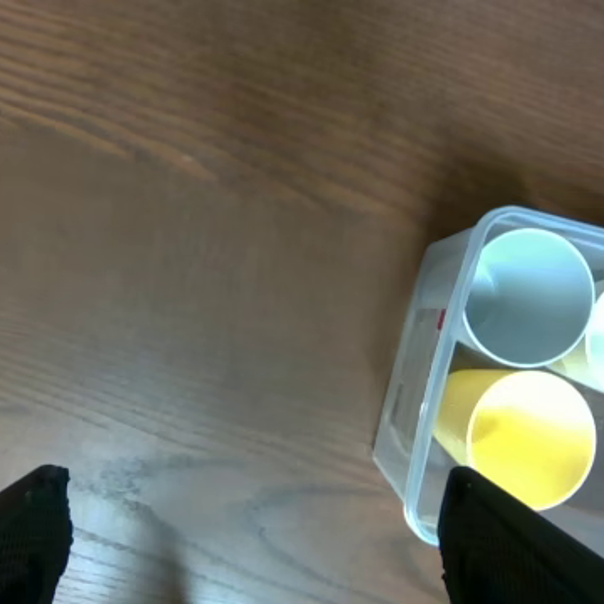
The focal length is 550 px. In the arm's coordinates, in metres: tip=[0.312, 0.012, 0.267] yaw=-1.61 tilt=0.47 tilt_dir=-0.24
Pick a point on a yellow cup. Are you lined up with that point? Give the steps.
Yellow cup: pixel (517, 430)
Where the gripper would land: (204, 352)
Gap right in the picture ≈ 0.189 m
Gap up in the picture ≈ -0.041 m
Picture right, in the arm's axes = (cos(yaw), sin(yaw)) = (cos(-1.61), sin(-1.61)) = (-0.039, -0.999)
Picture up, in the arm's axes = (-sin(yaw), cos(yaw)) = (0.999, -0.039)
Move = gap right × picture right + gap up × picture up = 0.189 × (-0.039, -0.999) + (-0.041) × (0.999, -0.039) = (-0.048, -0.187) m
New position = tip + move = (0.312, 0.012) + (-0.048, -0.187) = (0.264, -0.175) m
Distance to move = √((-0.048)² + (-0.187)²) = 0.193 m
Lined up (within 0.02 m)? 0.193 ≥ 0.02, so no
